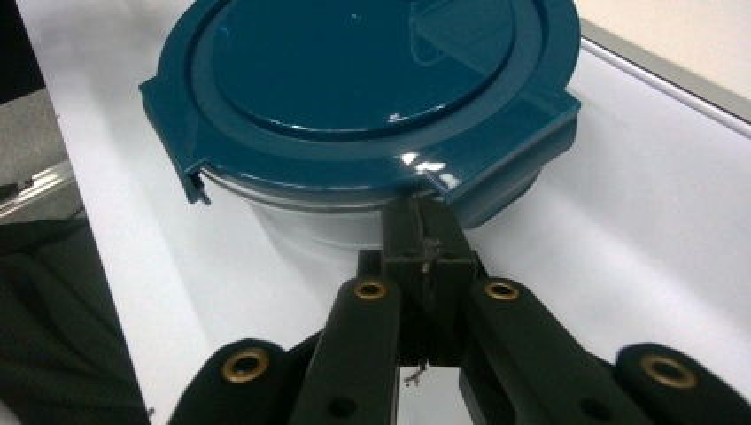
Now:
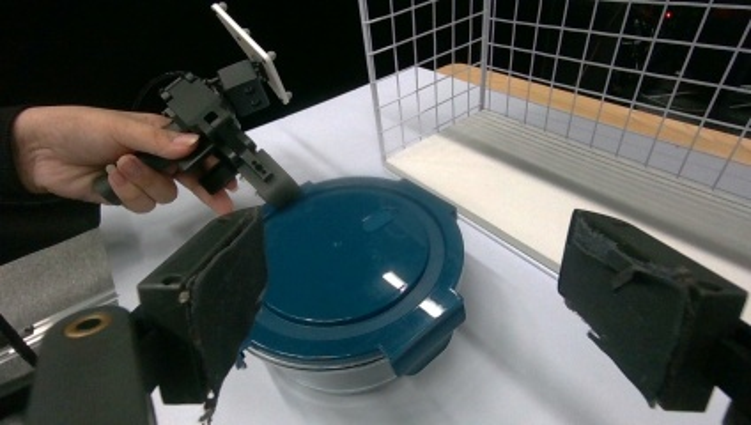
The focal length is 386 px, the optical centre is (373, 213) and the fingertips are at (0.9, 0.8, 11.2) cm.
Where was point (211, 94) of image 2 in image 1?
out of view
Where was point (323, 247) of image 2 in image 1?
[333, 18]
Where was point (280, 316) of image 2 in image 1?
[252, 120]
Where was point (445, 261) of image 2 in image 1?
[544, 46]
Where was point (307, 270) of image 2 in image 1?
[300, 55]
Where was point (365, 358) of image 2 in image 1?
[403, 193]
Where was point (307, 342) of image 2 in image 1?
[298, 164]
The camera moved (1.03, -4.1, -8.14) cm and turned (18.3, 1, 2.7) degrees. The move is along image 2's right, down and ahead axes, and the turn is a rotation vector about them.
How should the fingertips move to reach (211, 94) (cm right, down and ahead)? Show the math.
Same point in image 1: out of view, so can't triangulate
Estimated depth ≈ 26.8 cm
Right of the camera ≈ -11.4 cm
Down from the camera ≈ -8.3 cm
Offset = (right, down, depth) − fingertips = (-11.4, -8.3, 26.8) − (0.9, 0.8, 11.2) = (-12.3, -9.1, 15.6) cm
Would closing now pinch that exact spot? no
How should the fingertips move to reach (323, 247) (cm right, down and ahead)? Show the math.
Same point in image 1: (333, 18)
Lens distortion: small
Corrected for the turn = (333, 18) rotated by (-18.3, -1, -2.7) degrees = (325, 157)
Shift in y = 157 − 247 = -90 px
Pixels from centre = 157 − 213 = -56 px
Depth = (focal length × move down − pixels from centre × move ahead) / shift = (386 × (-4.1) − (-56) × (-8.14)) / (-90) = (-1582.6 − 455.84) / (-90) = -2038.44 / (-90) = 22.6 cm
Right of the camera = (x − centre x) × depth / focal length = (323 − 373) × 22.6 / 386 = -2.9 cm
Down from the camera = (y − centre y) × depth / focal length = (247 − 213) × 22.6 / 386 = 2.0 cm
Offset = (right, down, depth) − fingertips = (-2.9, 2.0, 22.6) − (0.9, 0.8, 11.2) = (-3.8, 1.2, 11.4) cm
Would closing now pinch that exact spot? no
